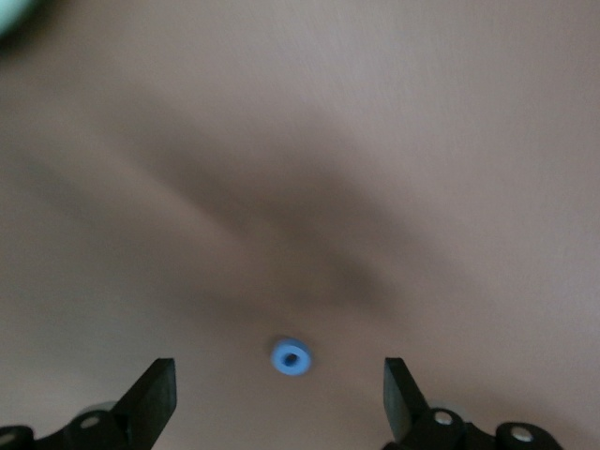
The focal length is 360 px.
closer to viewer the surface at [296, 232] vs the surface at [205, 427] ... the surface at [296, 232]
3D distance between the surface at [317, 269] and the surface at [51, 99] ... 18.7 cm
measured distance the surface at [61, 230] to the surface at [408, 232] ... 22.2 cm
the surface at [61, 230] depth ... 23.4 cm
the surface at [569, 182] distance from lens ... 21.0 cm
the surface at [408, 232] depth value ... 22.4 cm
